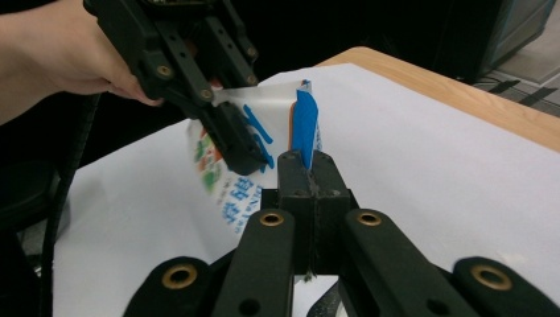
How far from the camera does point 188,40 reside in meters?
0.175

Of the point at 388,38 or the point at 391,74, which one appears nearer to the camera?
the point at 391,74

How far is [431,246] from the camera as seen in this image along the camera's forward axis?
251 mm

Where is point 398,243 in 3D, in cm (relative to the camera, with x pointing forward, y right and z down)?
(6.3, 2.6, 1.9)

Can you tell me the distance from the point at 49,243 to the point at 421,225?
40.1 cm

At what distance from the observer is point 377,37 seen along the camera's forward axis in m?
1.410

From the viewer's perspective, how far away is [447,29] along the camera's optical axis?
4.067ft

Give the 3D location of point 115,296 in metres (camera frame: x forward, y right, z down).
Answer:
(0.272, -0.156, 0.132)

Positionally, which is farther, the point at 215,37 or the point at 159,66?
the point at 215,37

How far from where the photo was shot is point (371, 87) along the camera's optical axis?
44.1 centimetres

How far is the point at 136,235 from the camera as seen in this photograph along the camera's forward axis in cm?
31.9

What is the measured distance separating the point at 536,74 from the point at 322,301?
72.17 inches

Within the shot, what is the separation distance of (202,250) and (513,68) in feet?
6.042

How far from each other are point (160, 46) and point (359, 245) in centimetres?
14.0

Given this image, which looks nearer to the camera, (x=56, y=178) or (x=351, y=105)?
(x=56, y=178)

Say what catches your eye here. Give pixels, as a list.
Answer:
- printed pouch [231,198]

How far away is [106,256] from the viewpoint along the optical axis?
0.306 meters

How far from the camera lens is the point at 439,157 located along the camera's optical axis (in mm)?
320
